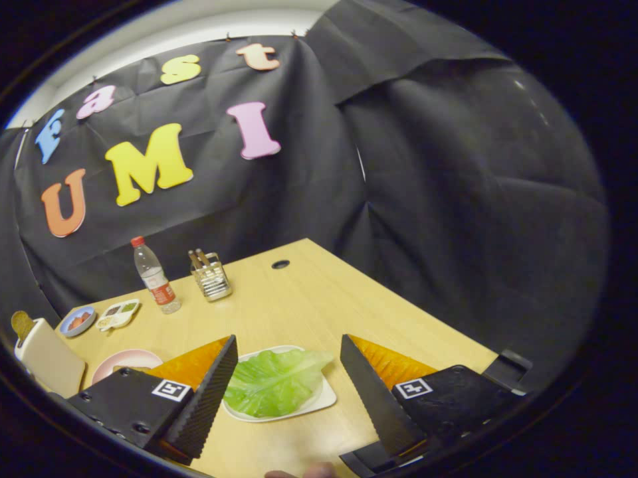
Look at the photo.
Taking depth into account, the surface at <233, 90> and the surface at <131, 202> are 71.8 cm apart.
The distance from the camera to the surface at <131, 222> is 60.9 cm.
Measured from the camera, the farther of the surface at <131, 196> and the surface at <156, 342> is the surface at <131, 196>.
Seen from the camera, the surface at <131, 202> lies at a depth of 59.4 cm.
